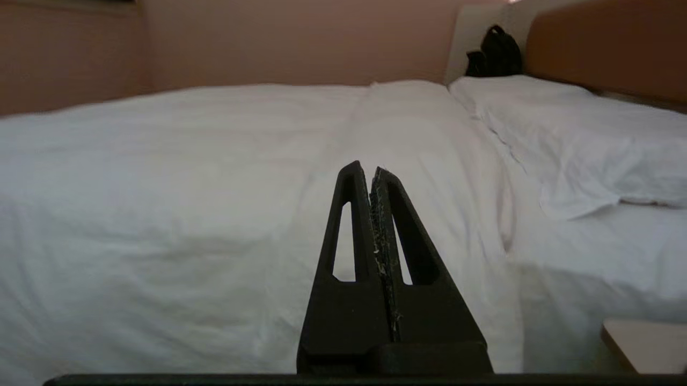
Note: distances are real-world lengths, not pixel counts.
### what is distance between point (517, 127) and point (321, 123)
I'd say 57 centimeters.

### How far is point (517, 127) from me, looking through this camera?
It's roughly 90 centimeters from the lens.

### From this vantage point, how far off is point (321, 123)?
Estimated at 110 centimeters.

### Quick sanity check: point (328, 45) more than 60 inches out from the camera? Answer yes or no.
yes

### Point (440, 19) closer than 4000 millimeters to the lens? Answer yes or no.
yes

